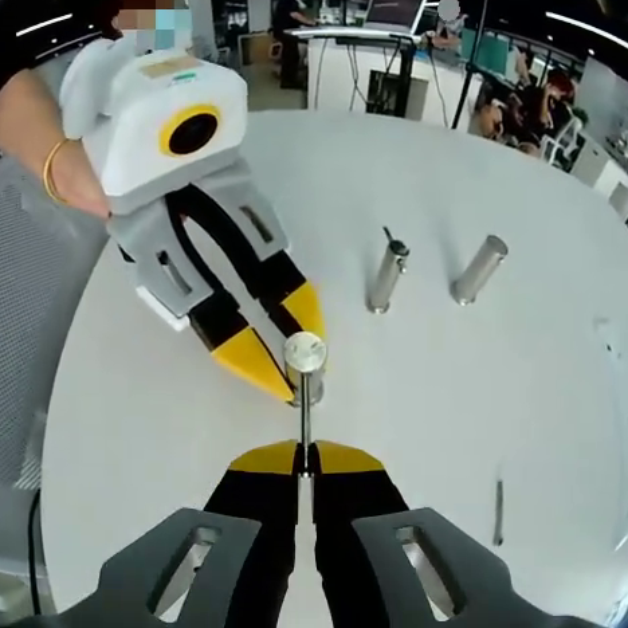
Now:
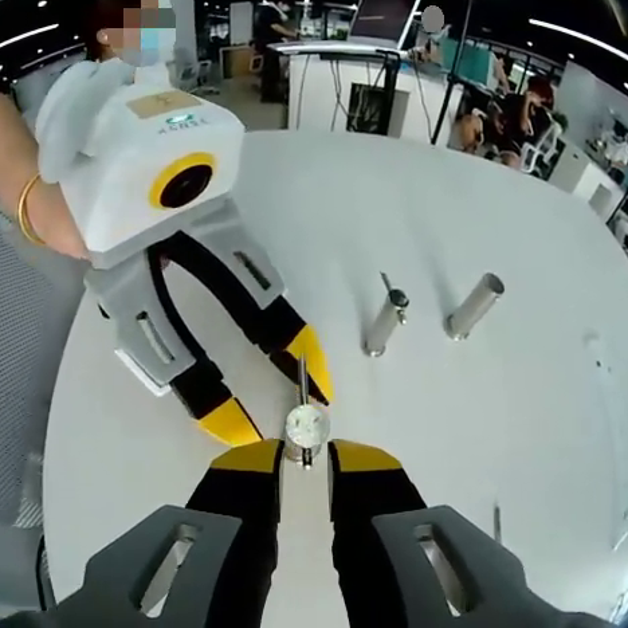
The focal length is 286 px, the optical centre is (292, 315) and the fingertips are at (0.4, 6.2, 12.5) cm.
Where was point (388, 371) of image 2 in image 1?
[391, 327]
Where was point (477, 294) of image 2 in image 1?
[481, 255]
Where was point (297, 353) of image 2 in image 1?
[293, 309]
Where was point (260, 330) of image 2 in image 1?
[260, 283]
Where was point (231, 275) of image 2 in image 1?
[236, 229]
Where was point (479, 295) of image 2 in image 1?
[483, 256]
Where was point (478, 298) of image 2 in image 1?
[482, 259]
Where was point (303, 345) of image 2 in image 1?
[302, 300]
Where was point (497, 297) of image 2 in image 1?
[501, 258]
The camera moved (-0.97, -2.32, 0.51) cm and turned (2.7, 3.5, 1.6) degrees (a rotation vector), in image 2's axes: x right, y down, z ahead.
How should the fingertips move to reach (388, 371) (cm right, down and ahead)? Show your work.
In image 1: (391, 327)
Lens distortion: small
With the camera's turn undone = (391, 327) rotated by (-2.7, -3.5, -1.6) degrees = (373, 338)
Shift in y = 338 - 371 = -33 px
Pixels from centre = 338 - 315 = 23 px
Depth = (focal length * move down - pixels from centre * move ahead) / shift = (286 * (-2.32) - 23 * 0.51) / (-33) = (-663.52 - 11.73) / (-33) = -675.25 / (-33) = 20.5 cm
Right of the camera ≈ 7.2 cm
Down from the camera ≈ 4.2 cm
Offset = (right, down, depth) - fingertips = (7.2, 4.2, 20.5) - (0.4, 6.2, 12.5) = (6.8, -2.0, 8.0) cm
Between the fingers? no
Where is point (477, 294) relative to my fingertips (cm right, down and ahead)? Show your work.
In image 1: (481, 255)
Lens distortion: too large to triangulate
Depth ≈ 17.6 cm
Right of the camera ≈ 13.4 cm
Down from the camera ≈ -1.5 cm
Offset = (right, down, depth) - fingertips = (13.4, -1.5, 17.6) - (0.4, 6.2, 12.5) = (13.0, -7.7, 5.1) cm
Between the fingers? no
